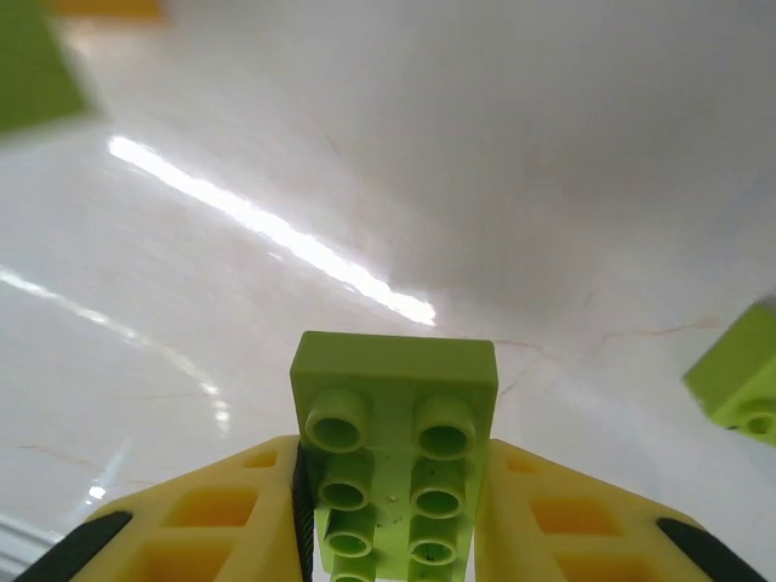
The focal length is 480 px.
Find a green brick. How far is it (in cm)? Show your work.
Position in the image: (394, 411)
Edges: (307, 457), (485, 457)
Size in pixels = 485 − 307 = 178 px
Actual size ≈ 3.0 cm
Distance = focal length × actual size ÷ size in pixels = 480 × 3.0 ÷ 178 = 8.1 cm
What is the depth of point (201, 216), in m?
0.143
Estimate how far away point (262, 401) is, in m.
0.179
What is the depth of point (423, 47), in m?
0.114
